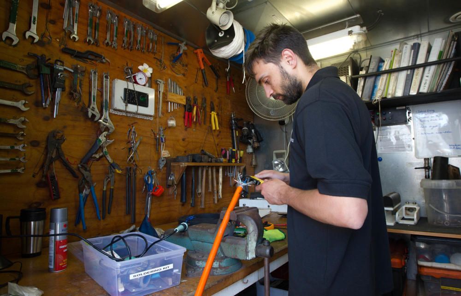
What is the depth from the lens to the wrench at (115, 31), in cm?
182.7
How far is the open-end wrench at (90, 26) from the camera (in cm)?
169.3
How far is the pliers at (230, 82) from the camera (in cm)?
287.3
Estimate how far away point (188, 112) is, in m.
2.338
